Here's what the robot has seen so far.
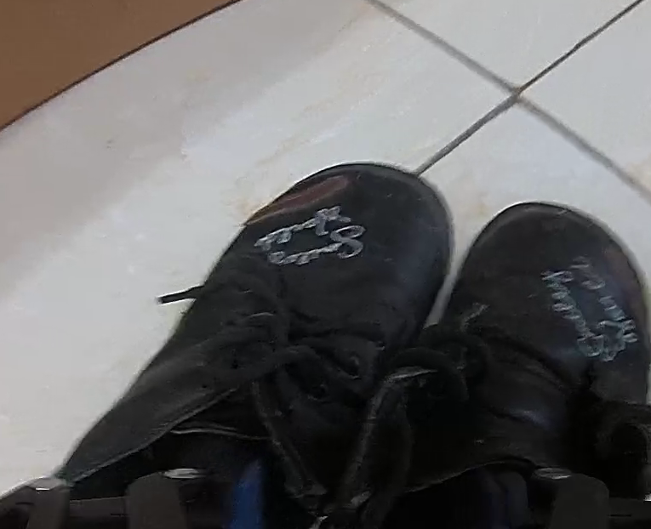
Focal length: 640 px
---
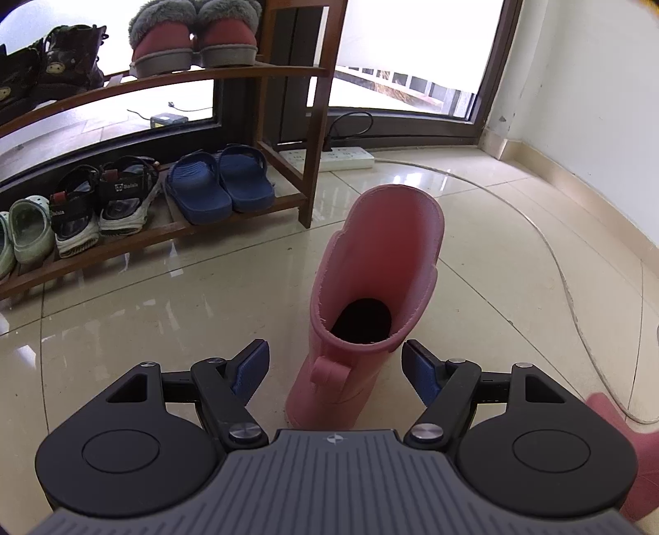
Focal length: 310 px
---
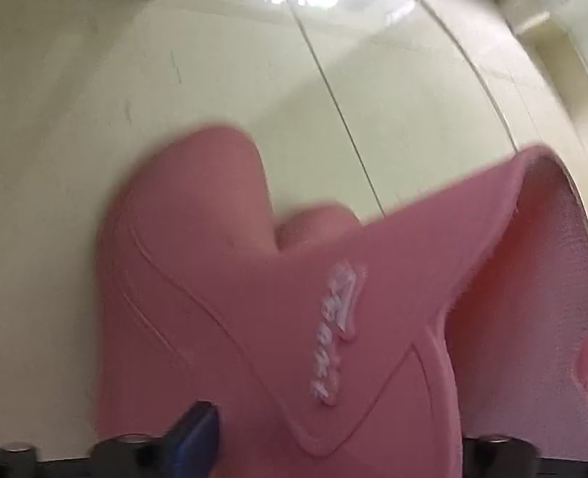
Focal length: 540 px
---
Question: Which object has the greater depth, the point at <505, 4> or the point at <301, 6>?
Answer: point at <505, 4>

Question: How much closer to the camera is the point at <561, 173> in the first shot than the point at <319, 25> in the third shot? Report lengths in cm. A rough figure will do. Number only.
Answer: 24

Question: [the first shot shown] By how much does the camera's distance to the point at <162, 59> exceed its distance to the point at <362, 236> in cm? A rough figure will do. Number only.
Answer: 12

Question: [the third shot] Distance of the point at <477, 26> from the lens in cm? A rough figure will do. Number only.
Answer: 92

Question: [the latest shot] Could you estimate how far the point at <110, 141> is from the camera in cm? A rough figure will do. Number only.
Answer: 29

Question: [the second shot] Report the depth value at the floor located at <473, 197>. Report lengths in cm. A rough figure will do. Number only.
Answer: 75

